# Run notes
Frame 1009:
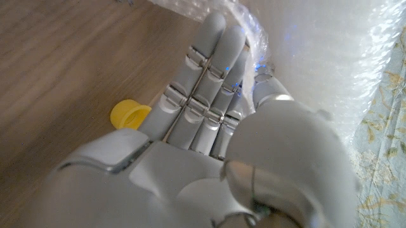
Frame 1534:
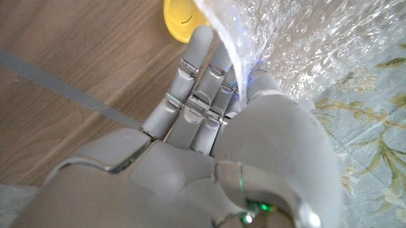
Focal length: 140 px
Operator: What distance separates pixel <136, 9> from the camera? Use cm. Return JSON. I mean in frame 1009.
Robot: {"answer_cm": 16.9}
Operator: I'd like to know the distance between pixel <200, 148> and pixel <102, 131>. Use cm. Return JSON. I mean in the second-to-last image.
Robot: {"answer_cm": 17.0}
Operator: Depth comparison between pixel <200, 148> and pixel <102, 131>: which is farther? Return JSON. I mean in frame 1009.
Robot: {"answer": "pixel <102, 131>"}
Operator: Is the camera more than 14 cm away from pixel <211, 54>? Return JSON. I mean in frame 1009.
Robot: {"answer": false}
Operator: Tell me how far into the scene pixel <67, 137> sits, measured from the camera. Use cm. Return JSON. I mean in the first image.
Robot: {"answer_cm": 16.7}
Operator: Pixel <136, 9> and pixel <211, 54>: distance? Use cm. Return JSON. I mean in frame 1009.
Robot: {"answer_cm": 13.9}
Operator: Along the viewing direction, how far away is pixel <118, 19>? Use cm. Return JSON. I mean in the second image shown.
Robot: {"answer_cm": 16.4}
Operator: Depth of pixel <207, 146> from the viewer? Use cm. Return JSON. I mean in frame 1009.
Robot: {"answer_cm": 10.9}
